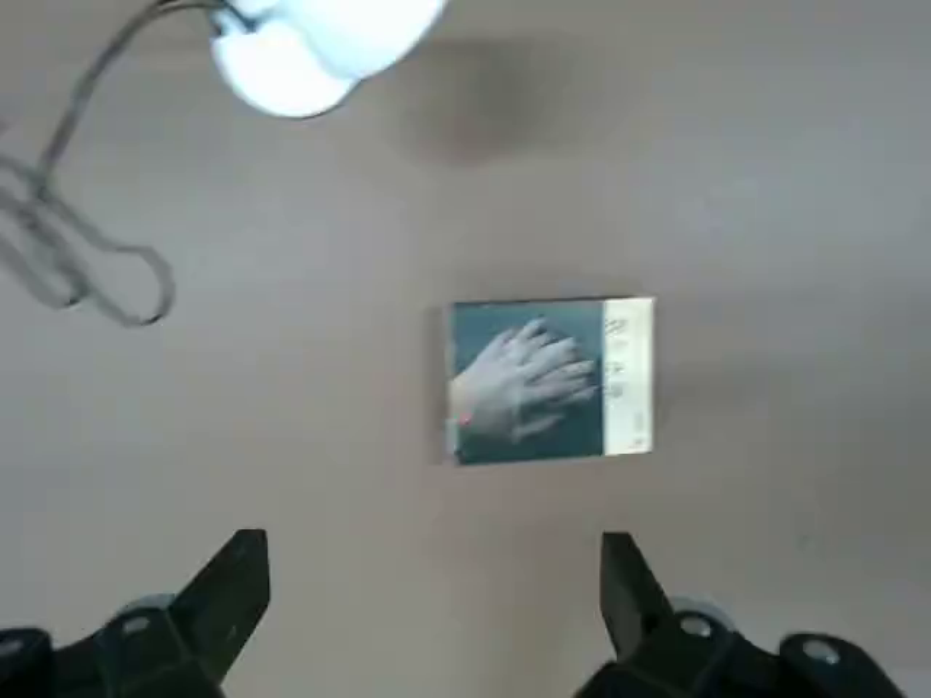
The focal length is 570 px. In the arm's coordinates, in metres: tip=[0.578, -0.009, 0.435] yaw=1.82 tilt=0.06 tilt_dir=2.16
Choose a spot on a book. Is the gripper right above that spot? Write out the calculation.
Book: pixel (550, 380)
Going straight down, the gripper lands at: (443, 360)
Offset right in the picture ≈ 0.109 m
Offset up in the picture ≈ -0.018 m
Picture right, in the arm's axes = (cos(yaw), sin(yaw)) = (cos(1.82), sin(1.82)) = (-0.247, 0.969)
Picture up, in the arm's axes = (-sin(yaw), cos(yaw)) = (-0.969, -0.247)
Move = offset right × picture right + offset up × picture up = 0.109 × (-0.247, 0.969) + (-0.018) × (-0.969, -0.247) = (-0.009, 0.110) m
Goal = tip + move = (0.578, -0.009) + (-0.009, 0.110) = (0.569, 0.101) m
Length of the move = √((-0.009)² + 0.110²) = 0.110 m
Lined up (within 0.02 m)? 0.110 ≥ 0.02, so no
